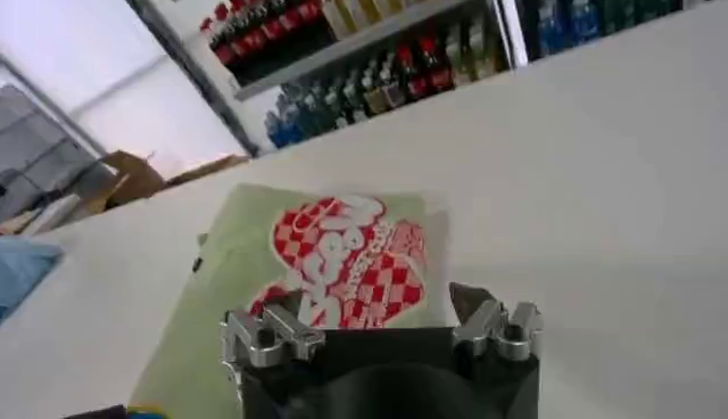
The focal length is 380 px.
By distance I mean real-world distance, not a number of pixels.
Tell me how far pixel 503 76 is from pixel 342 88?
3.282 ft

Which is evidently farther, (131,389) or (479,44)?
(479,44)

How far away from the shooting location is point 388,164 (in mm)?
410

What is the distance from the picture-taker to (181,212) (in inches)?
23.66

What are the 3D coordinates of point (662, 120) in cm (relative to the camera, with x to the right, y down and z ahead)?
(21.7, -7.1, 27.4)

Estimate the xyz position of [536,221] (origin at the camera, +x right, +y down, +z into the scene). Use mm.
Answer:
(119, 3, 266)

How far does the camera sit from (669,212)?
0.224 m

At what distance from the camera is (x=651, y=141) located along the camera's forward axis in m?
0.266

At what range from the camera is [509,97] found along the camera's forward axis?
389 mm

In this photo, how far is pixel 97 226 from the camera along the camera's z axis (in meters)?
0.778

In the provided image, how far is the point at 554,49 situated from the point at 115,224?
1144mm

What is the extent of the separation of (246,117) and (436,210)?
2.126 meters

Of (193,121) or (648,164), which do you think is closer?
(648,164)

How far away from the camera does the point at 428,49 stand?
1.127 m

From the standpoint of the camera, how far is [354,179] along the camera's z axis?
42.2 cm

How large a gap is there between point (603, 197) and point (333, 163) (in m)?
0.303

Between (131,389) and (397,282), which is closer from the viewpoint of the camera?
(397,282)
